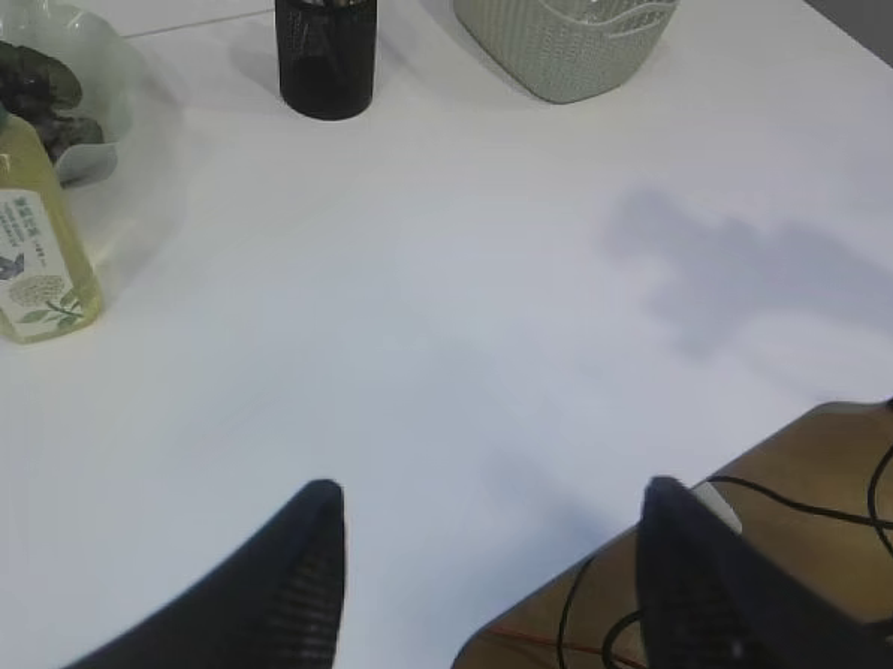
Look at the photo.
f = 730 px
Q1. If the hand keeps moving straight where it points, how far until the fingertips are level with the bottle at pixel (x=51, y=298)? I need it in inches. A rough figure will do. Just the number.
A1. 12

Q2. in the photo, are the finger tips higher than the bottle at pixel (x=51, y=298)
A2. No

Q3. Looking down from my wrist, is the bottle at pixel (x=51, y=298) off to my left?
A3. Yes

